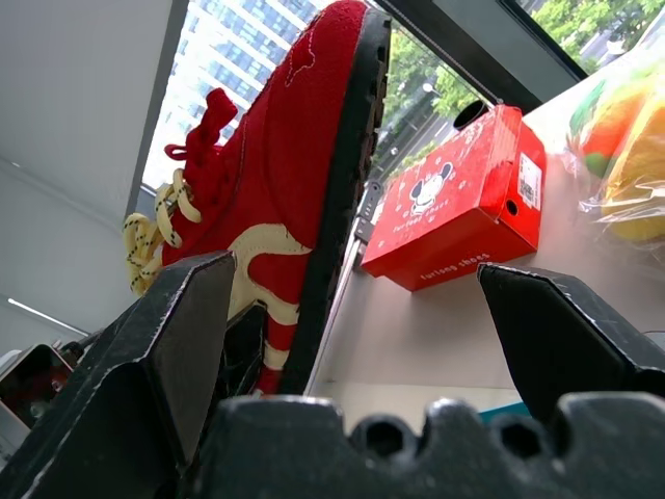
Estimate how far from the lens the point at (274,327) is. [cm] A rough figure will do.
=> About 14 centimetres.
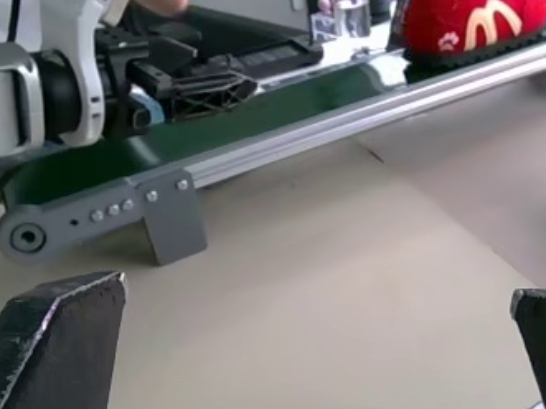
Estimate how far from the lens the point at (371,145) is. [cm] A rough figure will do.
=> About 59 centimetres.
